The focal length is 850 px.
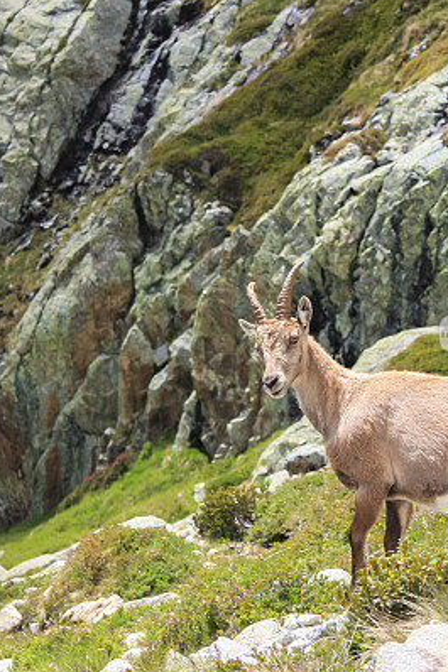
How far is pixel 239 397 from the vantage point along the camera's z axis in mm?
34166

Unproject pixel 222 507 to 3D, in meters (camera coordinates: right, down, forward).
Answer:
(-0.03, 3.79, 18.75)

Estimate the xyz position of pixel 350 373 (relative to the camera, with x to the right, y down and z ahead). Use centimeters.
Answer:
(163, 49, 1082)

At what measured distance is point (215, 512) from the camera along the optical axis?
18.7m

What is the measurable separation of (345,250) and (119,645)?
70.3 feet

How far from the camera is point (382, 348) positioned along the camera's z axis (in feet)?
88.0

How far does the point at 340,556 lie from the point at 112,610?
4.91 meters

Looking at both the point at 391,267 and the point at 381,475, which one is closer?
the point at 381,475

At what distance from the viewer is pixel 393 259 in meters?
29.6

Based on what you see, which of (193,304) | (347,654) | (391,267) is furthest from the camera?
(193,304)

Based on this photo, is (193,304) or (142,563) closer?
(142,563)

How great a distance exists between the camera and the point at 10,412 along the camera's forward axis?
149 ft

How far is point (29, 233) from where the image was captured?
60794 millimetres

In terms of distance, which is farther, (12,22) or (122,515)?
(12,22)

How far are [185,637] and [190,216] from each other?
109 ft

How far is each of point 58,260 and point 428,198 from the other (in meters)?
24.9

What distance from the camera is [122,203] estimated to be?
44663mm

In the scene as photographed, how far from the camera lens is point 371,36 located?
155 feet

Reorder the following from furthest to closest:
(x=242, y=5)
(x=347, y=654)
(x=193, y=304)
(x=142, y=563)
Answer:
(x=242, y=5), (x=193, y=304), (x=142, y=563), (x=347, y=654)

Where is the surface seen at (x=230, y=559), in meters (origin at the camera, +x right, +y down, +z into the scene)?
(0.13, 4.18, 15.81)

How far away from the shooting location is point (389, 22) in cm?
4656

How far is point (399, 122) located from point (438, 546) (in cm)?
2640

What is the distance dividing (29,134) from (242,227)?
104 feet
